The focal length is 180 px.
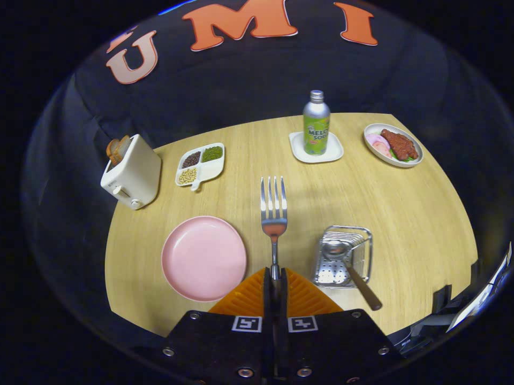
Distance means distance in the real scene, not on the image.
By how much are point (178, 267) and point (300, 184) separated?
358 millimetres

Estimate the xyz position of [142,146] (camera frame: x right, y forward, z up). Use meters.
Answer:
(-0.382, 0.471, 0.179)

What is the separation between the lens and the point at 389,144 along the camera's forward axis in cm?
37.8

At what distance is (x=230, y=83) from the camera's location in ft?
1.722

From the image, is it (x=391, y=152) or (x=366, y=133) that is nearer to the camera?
(x=391, y=152)

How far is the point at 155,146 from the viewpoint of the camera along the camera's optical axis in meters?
0.862

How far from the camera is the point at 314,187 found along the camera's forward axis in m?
0.384

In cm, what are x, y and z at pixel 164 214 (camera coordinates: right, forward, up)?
(-26.4, 44.6, -6.8)

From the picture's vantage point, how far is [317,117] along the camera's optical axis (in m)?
0.323

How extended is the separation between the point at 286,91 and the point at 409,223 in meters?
0.625

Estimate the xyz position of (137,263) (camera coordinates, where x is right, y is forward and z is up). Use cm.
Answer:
(-34.6, 36.9, -21.7)

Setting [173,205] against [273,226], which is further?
[173,205]

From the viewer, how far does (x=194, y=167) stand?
509 millimetres

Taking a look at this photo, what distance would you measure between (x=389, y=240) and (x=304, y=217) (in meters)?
0.190

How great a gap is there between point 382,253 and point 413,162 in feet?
1.037

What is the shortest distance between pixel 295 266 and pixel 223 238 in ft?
0.527

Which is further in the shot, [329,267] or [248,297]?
[329,267]

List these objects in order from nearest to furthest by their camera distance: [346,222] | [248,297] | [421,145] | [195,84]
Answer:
[248,297]
[346,222]
[421,145]
[195,84]

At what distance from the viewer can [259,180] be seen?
43.5 cm

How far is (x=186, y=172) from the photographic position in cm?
50.4

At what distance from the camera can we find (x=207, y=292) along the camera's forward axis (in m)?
0.287

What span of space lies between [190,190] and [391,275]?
1.783ft

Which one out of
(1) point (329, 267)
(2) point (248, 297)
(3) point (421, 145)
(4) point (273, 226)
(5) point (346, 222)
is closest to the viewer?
(2) point (248, 297)
